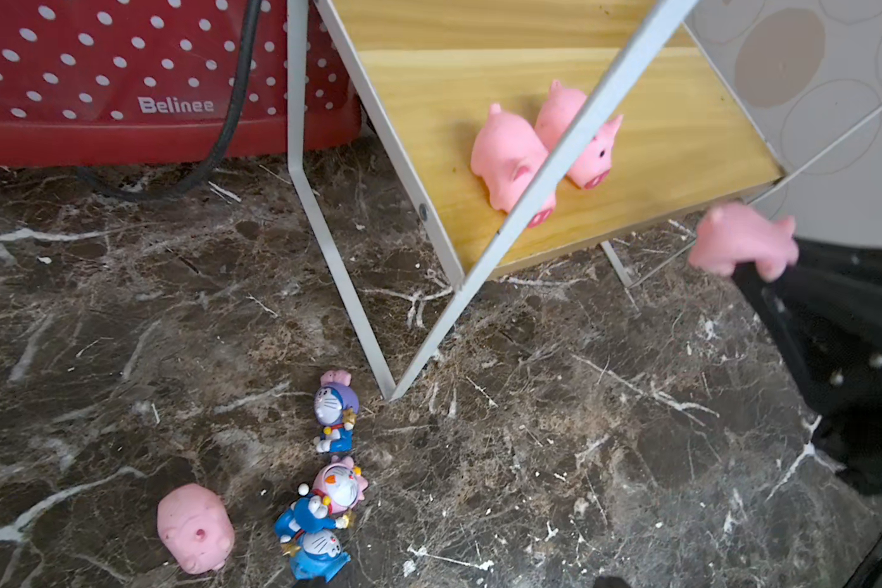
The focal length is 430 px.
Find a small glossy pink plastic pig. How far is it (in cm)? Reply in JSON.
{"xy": [191, 516], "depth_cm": 22.9}
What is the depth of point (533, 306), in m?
0.399
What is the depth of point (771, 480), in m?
0.428
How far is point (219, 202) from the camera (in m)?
0.326
